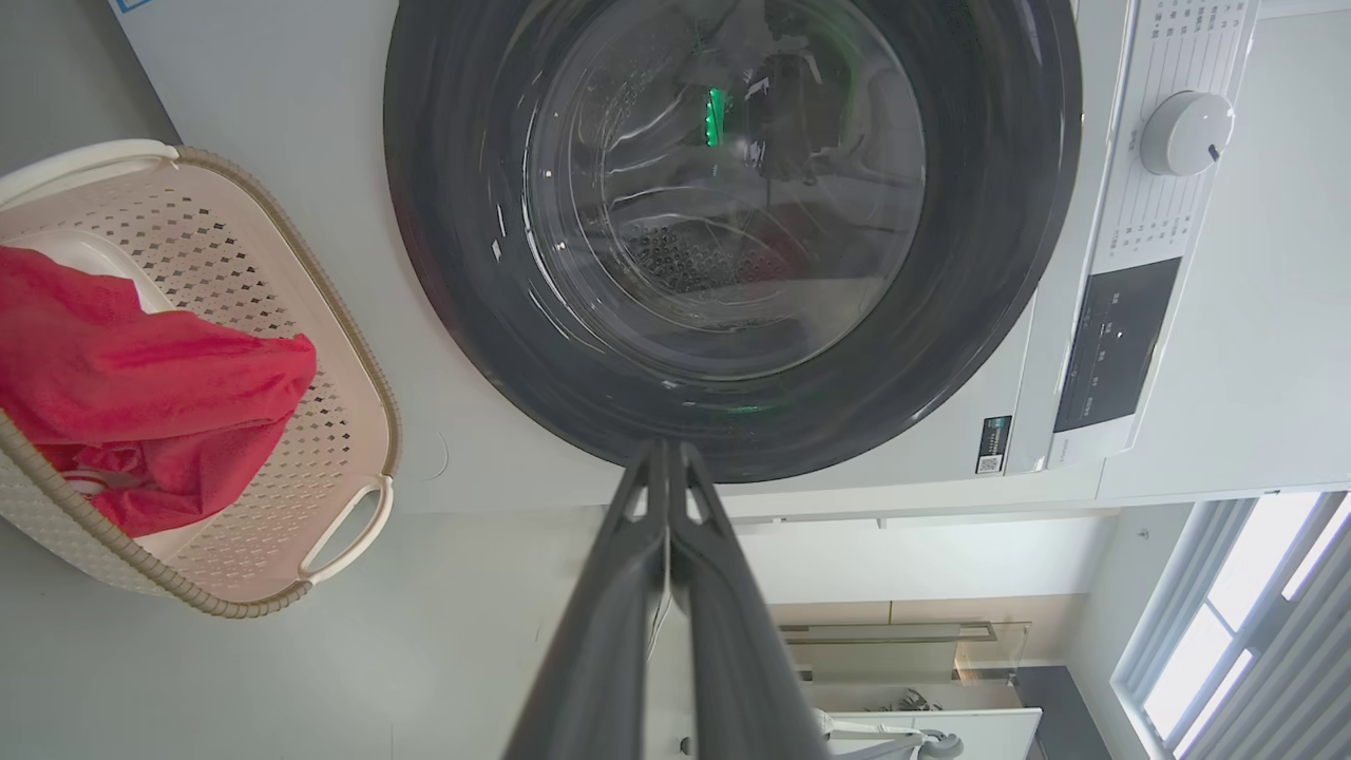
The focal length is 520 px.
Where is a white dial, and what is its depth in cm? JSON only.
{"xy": [1186, 132], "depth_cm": 30.8}
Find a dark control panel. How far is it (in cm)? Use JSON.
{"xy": [1114, 342], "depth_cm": 38.8}
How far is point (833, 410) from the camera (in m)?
0.393
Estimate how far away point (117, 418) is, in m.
0.250
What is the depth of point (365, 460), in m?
0.413
